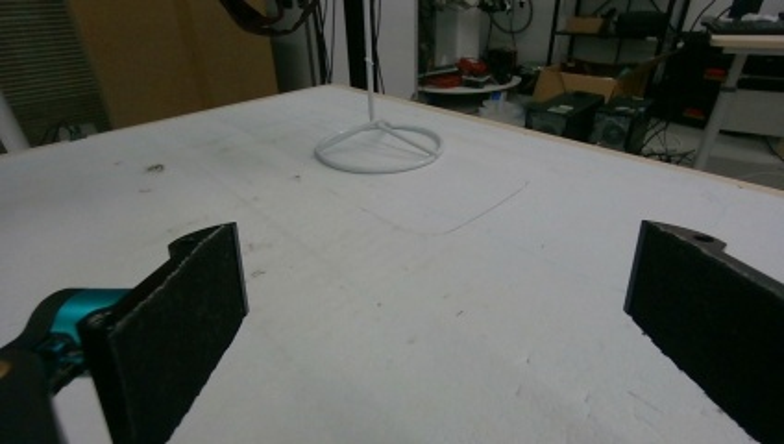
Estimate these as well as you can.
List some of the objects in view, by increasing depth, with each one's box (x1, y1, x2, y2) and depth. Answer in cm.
1. white desk: [0, 87, 784, 444], 23.1 cm
2. white wire stand: [314, 0, 444, 174], 44.0 cm
3. white desk: [693, 35, 784, 170], 103.8 cm
4. cardboard box: [68, 0, 277, 128], 143.1 cm
5. cardboard box: [533, 54, 669, 102], 224.6 cm
6. white desk: [418, 76, 521, 96], 265.9 cm
7. cardboard box: [564, 17, 608, 35], 271.5 cm

